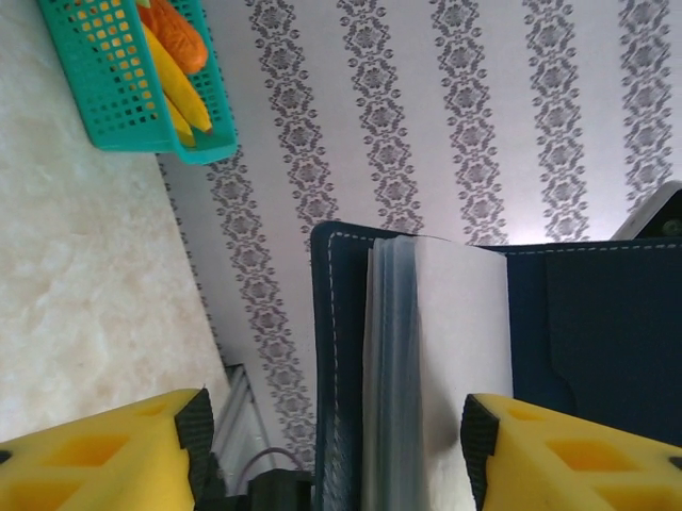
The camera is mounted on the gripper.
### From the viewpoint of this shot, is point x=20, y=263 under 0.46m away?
Yes.

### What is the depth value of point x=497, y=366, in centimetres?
12.7cm.

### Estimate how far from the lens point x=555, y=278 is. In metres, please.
0.138m.

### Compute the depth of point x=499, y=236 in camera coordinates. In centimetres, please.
70.8cm.

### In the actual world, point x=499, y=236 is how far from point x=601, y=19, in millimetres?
354mm.

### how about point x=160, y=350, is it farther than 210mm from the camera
Yes.

